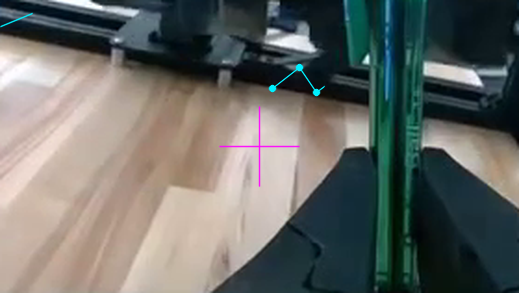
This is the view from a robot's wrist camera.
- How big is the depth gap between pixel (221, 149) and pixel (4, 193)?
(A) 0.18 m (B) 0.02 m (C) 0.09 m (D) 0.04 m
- (C) 0.09 m
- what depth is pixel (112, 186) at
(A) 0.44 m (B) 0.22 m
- (A) 0.44 m
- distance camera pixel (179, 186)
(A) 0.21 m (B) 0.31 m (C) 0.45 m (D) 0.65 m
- (C) 0.45 m
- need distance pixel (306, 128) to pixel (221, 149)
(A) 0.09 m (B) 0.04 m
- (A) 0.09 m
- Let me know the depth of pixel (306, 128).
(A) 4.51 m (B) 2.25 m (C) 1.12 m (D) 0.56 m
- (D) 0.56 m
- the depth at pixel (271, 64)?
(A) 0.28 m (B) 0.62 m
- (B) 0.62 m
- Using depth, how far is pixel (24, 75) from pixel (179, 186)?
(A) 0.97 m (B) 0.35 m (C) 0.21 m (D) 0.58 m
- (C) 0.21 m
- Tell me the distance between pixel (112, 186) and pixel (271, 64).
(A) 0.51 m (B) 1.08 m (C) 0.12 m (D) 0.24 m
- (D) 0.24 m
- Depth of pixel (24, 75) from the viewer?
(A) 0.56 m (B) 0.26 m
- (A) 0.56 m
